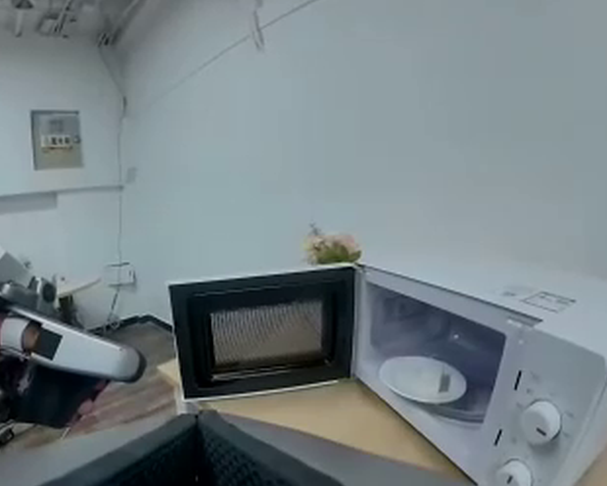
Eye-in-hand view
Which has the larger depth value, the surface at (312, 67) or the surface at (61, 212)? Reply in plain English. It's the surface at (61, 212).
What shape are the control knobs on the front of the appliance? The control knobs are round.
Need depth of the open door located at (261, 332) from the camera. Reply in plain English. About 53 cm from the camera.
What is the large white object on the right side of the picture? It is a microwave oven.
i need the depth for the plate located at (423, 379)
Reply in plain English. Looks like 50 cm.
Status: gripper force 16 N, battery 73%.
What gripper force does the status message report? 16 N
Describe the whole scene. A white microwave stands open on a light wooden surface, with a white plate inside it and some flowers behind it. Part of a robot arm or similar machine shows at the left edge. The room has pale walls, and a panel is mounted on the wall at the left.
